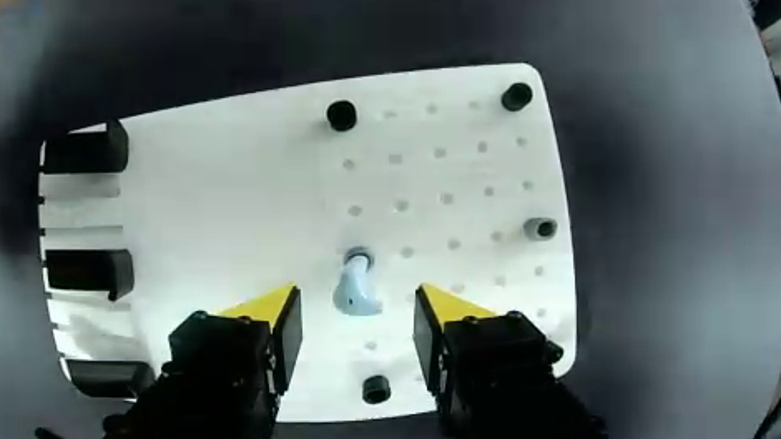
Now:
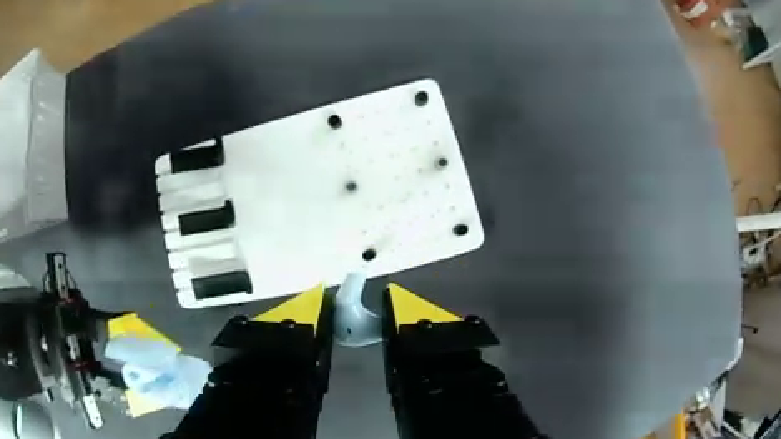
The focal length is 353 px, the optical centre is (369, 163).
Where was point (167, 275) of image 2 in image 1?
[52, 325]
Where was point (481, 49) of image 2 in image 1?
[597, 31]
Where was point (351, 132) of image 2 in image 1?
[371, 139]
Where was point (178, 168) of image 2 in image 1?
[55, 166]
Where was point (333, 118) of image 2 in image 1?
[339, 107]
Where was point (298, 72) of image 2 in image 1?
[282, 13]
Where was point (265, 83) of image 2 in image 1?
[220, 28]
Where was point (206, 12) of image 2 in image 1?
out of view
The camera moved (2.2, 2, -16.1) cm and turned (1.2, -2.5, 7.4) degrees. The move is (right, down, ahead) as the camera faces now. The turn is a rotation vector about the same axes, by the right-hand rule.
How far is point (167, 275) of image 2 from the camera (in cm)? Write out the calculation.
Same point in image 1: (52, 325)
Lens distortion: too large to triangulate
Depth ≈ 30.9 cm
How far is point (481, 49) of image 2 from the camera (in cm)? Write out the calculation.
Same point in image 1: (597, 31)
Lens distortion: too large to triangulate
Depth ≈ 32.7 cm
